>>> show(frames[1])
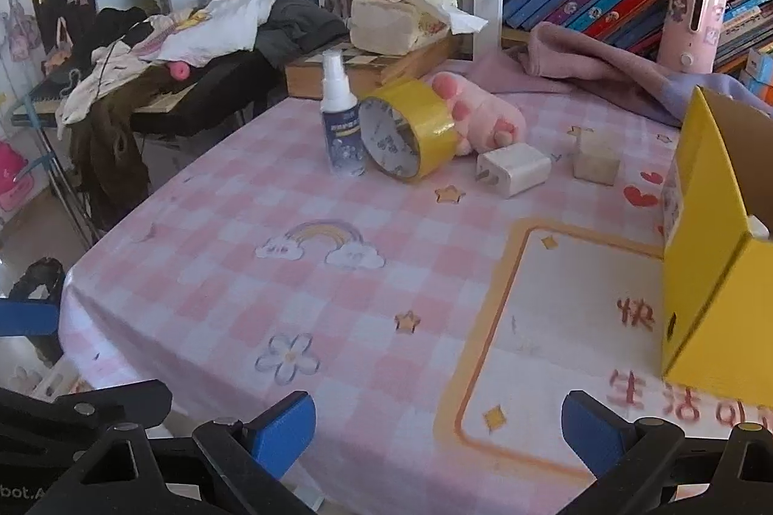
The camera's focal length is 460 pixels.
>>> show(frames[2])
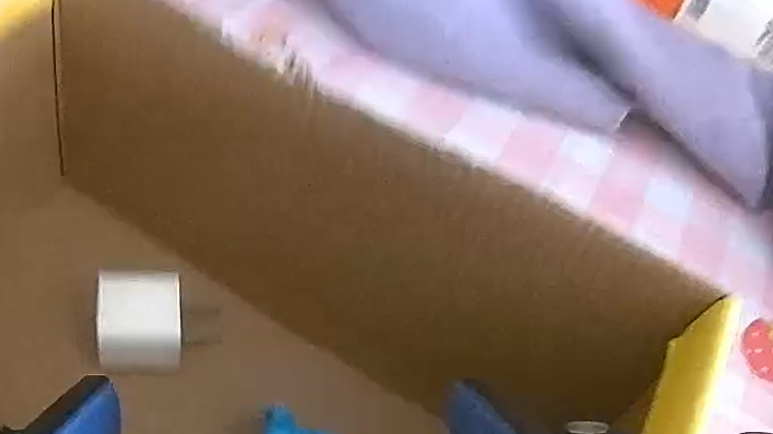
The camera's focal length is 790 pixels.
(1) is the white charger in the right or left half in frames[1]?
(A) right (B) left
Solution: A
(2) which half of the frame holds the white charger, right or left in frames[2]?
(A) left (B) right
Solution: A
